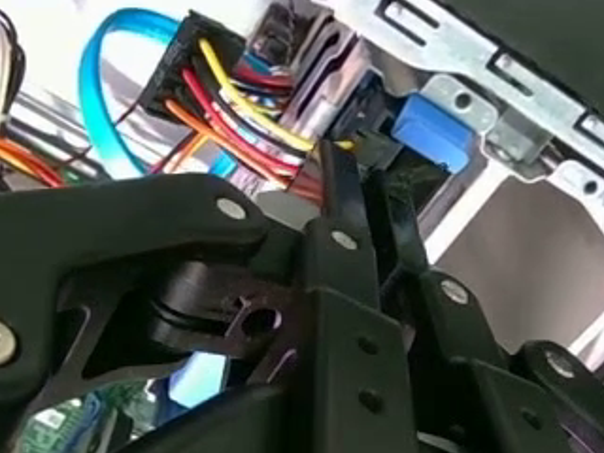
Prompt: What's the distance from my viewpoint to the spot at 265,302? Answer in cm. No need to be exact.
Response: around 11 centimeters

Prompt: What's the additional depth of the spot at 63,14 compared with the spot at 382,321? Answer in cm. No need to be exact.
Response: around 21 centimeters

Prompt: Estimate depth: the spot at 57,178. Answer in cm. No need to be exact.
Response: around 25 centimeters

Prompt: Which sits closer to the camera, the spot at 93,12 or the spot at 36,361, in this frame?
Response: the spot at 36,361

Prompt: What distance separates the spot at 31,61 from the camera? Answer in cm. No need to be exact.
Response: around 32 centimeters

